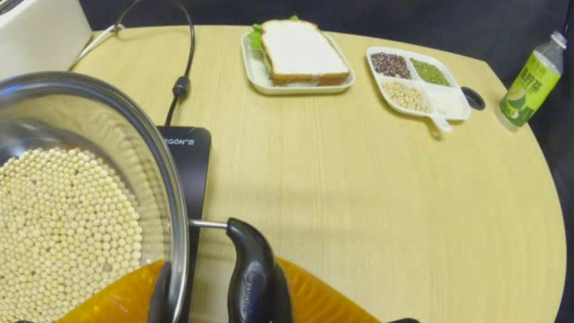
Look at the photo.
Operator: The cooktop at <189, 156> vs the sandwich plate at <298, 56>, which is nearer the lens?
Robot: cooktop
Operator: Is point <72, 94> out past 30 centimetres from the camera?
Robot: No.
